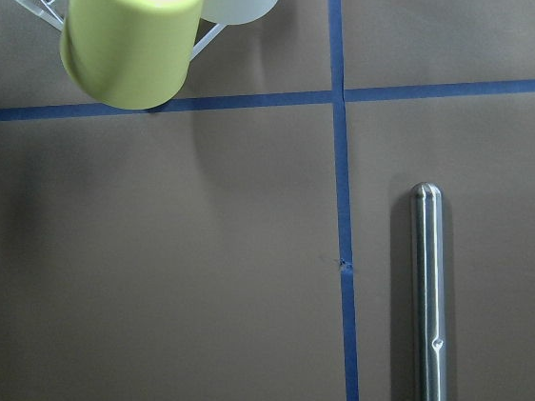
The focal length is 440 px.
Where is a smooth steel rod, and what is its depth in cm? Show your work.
Position in the image: (426, 297)
Endpoints: (415, 297), (444, 296)
Apparent size = √((444 − 415)² + (297 − 296)²) = 29 px
Actual size ≈ 2.1 cm
Distance from the camera = focal length × actual size / apparent size = 440 × 2.1 / 29 = 31.9 cm
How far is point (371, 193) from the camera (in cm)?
34.7
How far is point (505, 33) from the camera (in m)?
0.34
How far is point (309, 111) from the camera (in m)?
0.35
